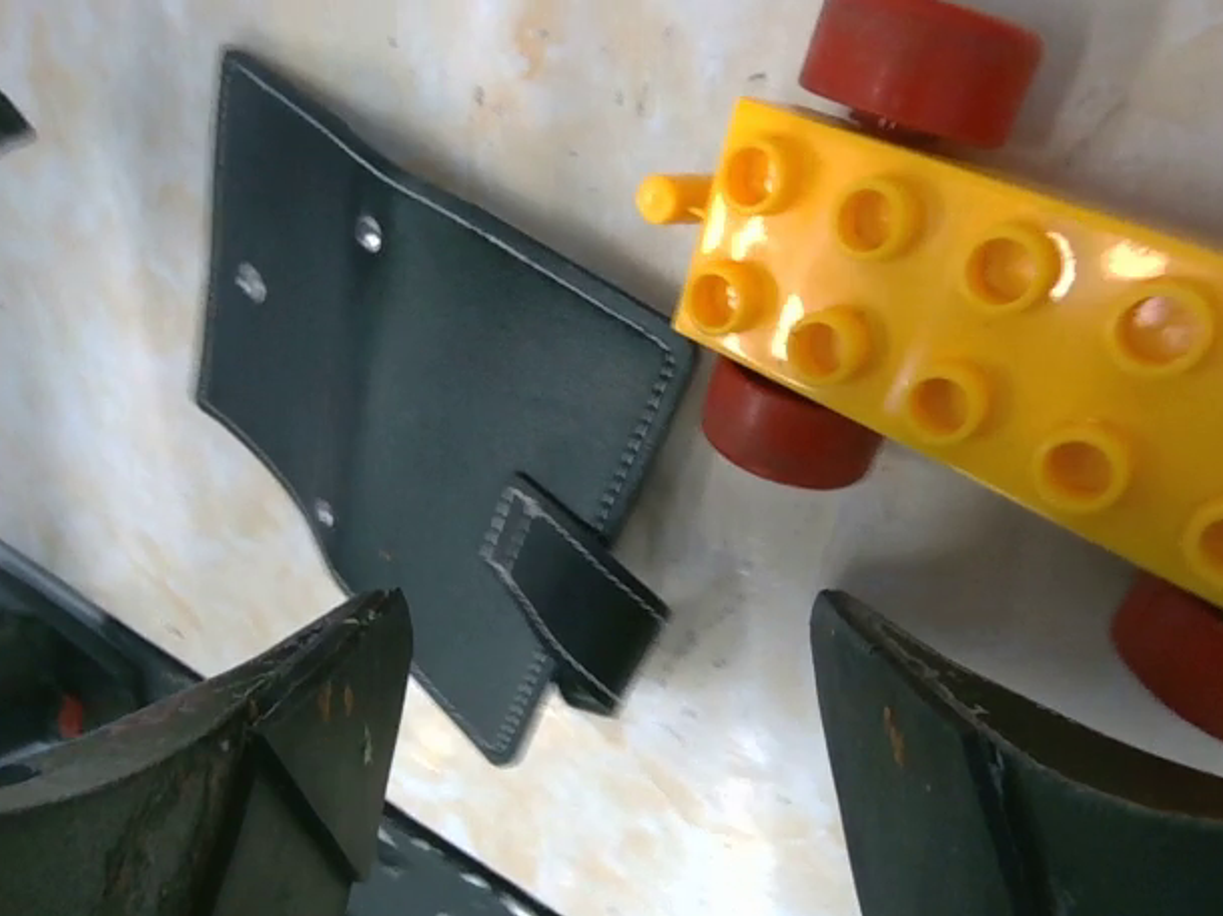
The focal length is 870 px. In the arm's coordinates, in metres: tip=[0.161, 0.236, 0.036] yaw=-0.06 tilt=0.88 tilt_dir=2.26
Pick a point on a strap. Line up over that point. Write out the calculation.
Strap: at (594, 612)
Spot straight below the gripper: (639, 589)
Gap right in the picture ≈ -0.007 m
Gap up in the picture ≈ -0.005 m
Picture right, in the arm's axes = (cos(yaw), sin(yaw)) = (cos(-0.06), sin(-0.06)) = (0.998, -0.060)
Picture up, in the arm's axes = (-sin(yaw), cos(yaw)) = (0.060, 0.998)
Move = gap right × picture right + gap up × picture up = -0.007 × (0.998, -0.060) + (-0.005) × (0.060, 0.998) = (-0.007, -0.005) m
Target = tip + move = (0.161, 0.236) + (-0.007, -0.005) = (0.154, 0.231) m
Distance to move = √((-0.007)² + (-0.005)²) = 0.009 m
Already lined up (within 0.02 m)? 0.009 < 0.02, so yes
